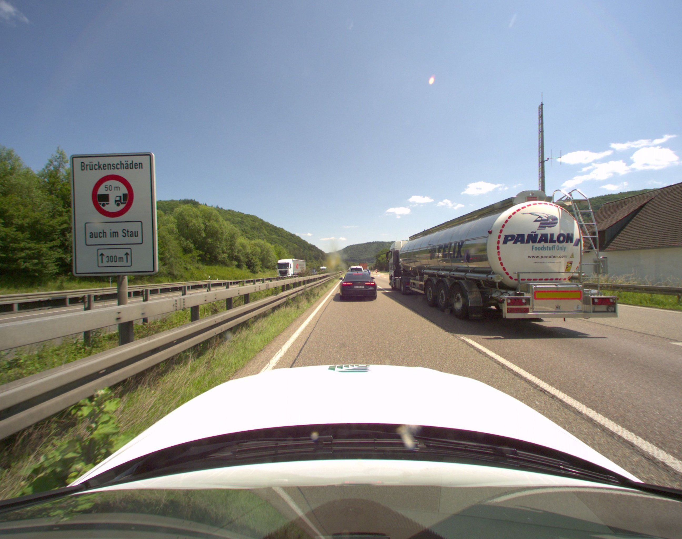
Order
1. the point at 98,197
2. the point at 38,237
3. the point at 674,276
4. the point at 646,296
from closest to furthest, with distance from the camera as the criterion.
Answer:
the point at 98,197 → the point at 646,296 → the point at 674,276 → the point at 38,237

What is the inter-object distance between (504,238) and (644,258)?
18.1m

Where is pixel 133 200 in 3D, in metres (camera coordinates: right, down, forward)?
(-3.59, -1.13, 4.31)

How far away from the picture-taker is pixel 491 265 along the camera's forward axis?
6.32 meters

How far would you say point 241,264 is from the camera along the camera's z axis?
207ft

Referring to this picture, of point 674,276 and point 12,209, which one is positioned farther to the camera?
point 12,209

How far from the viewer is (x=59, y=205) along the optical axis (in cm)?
2243

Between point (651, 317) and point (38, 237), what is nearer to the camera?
point (651, 317)

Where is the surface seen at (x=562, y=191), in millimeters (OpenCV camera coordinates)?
(5108, -1780, 6000)

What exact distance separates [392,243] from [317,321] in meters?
13.2

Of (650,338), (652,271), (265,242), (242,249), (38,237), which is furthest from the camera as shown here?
(265,242)

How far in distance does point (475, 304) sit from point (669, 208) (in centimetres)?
2008

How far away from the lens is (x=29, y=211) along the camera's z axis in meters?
19.2

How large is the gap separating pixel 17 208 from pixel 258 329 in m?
27.3

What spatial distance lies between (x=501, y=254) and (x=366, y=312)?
457cm

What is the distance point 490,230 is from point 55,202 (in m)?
33.3

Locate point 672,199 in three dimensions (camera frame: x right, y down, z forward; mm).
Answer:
(20981, -4324, 16388)

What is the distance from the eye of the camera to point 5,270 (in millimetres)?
19271

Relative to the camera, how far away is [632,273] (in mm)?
16840

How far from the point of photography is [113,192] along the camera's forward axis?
4.31m

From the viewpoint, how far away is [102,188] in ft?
14.3

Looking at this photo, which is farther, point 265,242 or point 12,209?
point 265,242

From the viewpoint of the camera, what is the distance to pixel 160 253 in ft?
14.8
